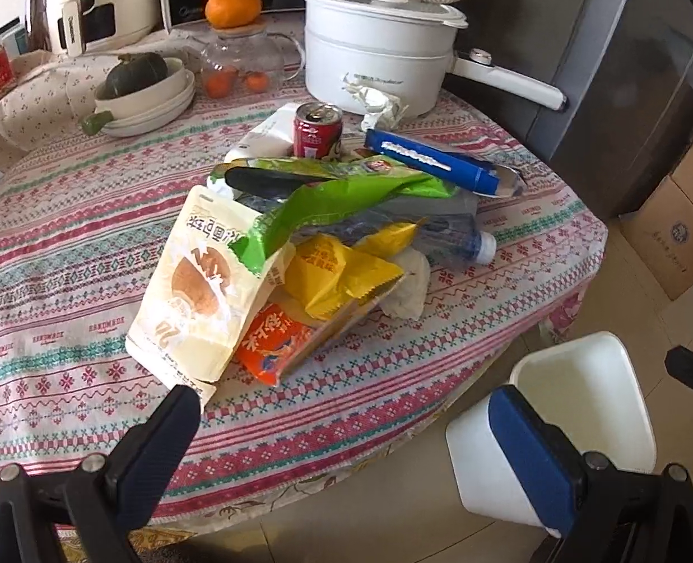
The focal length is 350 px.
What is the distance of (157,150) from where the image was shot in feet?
1.295

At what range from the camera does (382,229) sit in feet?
0.842

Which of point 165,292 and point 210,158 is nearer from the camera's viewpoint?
point 165,292

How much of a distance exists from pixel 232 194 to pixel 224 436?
0.176 meters

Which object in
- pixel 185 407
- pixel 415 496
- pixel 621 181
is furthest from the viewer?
pixel 621 181

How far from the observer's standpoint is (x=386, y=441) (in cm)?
26.6

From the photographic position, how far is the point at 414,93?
426mm

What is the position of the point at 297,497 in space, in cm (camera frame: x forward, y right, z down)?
(26.0, -4.3, 19.1)

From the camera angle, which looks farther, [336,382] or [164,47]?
[164,47]

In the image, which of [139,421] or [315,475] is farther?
[315,475]

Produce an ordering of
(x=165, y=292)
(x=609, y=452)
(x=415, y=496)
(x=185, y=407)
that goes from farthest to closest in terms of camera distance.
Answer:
(x=415, y=496) > (x=609, y=452) > (x=165, y=292) > (x=185, y=407)

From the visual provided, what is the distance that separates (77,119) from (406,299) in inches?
25.62

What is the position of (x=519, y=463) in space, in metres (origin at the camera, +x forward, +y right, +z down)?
(0.083, 0.052, 0.054)

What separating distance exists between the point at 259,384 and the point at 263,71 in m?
0.473

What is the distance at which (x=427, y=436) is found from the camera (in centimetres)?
52.5

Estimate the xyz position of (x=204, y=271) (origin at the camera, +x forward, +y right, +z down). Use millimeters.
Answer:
(232, -102, -7)

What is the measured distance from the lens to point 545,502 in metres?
0.065

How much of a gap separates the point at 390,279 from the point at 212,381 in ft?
0.509

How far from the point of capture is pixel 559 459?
6.6cm

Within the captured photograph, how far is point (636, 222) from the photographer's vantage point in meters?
0.845

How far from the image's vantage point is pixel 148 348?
23.3cm

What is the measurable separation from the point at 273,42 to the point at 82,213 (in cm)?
36.2

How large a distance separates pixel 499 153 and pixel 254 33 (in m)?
0.403
